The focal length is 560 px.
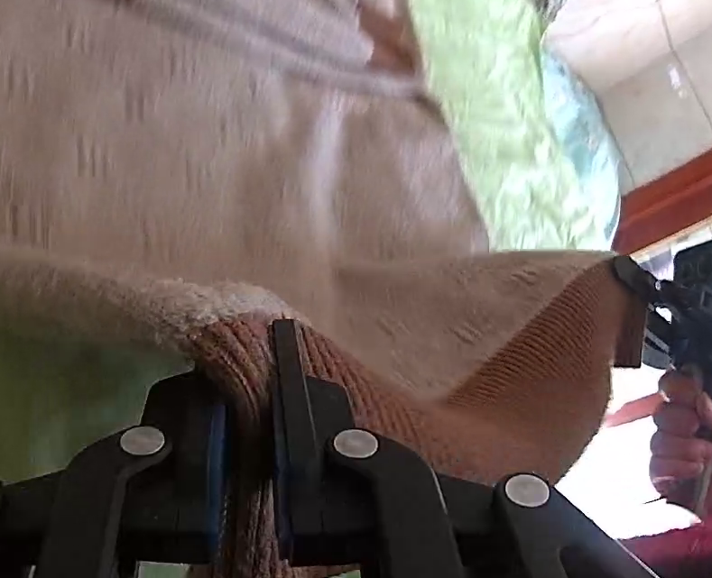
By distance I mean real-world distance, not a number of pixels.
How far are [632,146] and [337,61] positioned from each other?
6.559ft

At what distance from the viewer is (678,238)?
2.026m

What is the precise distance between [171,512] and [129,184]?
0.214 m

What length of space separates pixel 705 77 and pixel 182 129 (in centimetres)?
224.2

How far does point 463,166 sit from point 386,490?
51.7 cm

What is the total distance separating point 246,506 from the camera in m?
0.097

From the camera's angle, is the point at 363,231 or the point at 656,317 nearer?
the point at 656,317

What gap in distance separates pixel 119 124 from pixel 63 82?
0.037 metres

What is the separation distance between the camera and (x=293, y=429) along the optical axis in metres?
0.089

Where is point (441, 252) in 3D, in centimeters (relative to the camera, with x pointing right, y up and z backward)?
(7.1, 2.9, -45.6)

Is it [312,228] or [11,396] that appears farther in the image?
[312,228]

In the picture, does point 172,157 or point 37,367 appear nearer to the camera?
point 37,367

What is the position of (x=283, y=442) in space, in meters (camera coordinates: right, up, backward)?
(-0.011, -0.025, -0.088)

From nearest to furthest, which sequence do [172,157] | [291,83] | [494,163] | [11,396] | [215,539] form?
[215,539] < [11,396] < [172,157] < [291,83] < [494,163]

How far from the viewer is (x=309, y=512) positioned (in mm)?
76

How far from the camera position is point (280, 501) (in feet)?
0.258

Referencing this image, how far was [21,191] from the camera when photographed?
20.5cm

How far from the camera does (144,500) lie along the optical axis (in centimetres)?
7.3

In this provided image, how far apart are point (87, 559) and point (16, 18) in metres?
0.264

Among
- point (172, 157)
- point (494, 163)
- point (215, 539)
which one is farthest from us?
point (494, 163)

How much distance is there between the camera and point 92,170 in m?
0.234

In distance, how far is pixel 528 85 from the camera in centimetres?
93.2

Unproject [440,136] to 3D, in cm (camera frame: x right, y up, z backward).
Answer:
(8.8, 14.8, -53.6)
